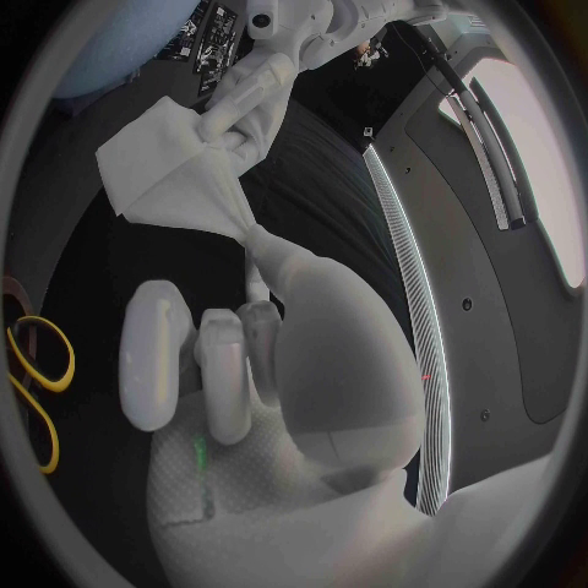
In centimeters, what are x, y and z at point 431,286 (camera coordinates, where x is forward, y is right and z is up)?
(109.2, 121.1, 5.1)

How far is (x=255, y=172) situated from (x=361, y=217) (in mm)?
969

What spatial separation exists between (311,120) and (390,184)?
1.213 metres

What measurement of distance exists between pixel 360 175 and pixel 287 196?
1456 mm

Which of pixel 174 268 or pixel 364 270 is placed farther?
pixel 364 270

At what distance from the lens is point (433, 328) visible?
99.9cm

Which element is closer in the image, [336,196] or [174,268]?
[174,268]

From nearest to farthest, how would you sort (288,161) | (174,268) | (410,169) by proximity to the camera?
(174,268)
(288,161)
(410,169)

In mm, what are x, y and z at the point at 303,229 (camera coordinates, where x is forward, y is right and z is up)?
(858, 74, 275)

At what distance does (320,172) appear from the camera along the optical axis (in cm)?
119.7

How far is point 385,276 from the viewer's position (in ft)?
3.947

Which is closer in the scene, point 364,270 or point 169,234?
point 169,234

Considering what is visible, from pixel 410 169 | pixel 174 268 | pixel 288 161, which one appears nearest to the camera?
pixel 174 268

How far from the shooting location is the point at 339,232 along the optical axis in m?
1.044

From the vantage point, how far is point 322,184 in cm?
114.1

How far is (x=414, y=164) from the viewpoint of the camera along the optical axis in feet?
4.518

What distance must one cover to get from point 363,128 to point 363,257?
2363 mm

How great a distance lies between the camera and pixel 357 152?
219.6cm

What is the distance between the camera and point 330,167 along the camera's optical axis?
133.8 centimetres

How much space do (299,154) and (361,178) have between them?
1.054m

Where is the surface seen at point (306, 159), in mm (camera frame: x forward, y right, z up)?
(1162, 141, 865)

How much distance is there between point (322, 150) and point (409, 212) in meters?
1.072

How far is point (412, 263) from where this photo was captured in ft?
4.224
